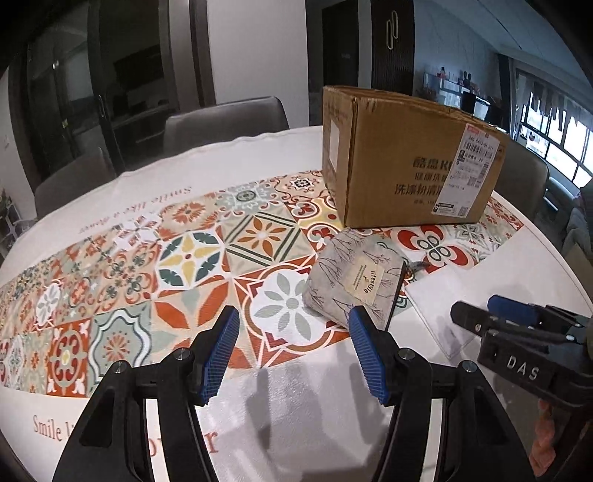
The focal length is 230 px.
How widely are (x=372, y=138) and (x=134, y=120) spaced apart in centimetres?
347.8

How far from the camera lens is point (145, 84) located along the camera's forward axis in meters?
2.103

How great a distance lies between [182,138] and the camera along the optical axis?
0.540 meters

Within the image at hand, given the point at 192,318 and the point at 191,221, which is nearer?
the point at 192,318

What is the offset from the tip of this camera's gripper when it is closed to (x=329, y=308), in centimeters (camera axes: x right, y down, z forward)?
(2.7, 0.8, 3.9)

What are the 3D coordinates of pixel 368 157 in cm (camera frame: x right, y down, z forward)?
(7.1, -9.1, 19.7)

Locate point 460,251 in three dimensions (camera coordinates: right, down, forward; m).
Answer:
(0.212, -0.001, 0.233)

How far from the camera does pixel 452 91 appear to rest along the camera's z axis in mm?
2047

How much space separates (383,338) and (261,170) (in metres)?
0.375

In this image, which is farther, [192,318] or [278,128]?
[278,128]

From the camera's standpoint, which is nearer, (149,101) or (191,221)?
(191,221)

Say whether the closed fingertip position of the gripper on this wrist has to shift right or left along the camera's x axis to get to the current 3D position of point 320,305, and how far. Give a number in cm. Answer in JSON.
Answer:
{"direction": "right", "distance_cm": 2.1}

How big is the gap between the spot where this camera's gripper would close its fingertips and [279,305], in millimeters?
69

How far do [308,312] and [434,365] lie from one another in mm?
129

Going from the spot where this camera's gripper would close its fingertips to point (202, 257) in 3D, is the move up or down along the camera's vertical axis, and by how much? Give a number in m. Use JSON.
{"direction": "up", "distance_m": 0.029}

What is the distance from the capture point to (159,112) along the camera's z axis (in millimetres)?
2270

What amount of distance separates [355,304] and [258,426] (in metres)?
0.119

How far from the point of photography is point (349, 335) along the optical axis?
17.2cm

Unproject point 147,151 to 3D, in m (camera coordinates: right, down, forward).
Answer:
(-2.100, -1.446, 2.542)

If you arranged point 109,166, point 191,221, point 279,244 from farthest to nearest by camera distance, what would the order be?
point 109,166 > point 191,221 > point 279,244

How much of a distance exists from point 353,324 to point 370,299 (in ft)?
0.237

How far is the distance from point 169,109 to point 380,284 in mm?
1705

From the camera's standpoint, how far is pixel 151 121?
90.71 inches

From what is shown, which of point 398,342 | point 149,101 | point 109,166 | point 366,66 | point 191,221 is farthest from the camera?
point 149,101

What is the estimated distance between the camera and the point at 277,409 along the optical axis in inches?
5.22

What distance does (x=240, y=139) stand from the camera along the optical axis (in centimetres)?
55.4

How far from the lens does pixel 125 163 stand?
248.8 centimetres
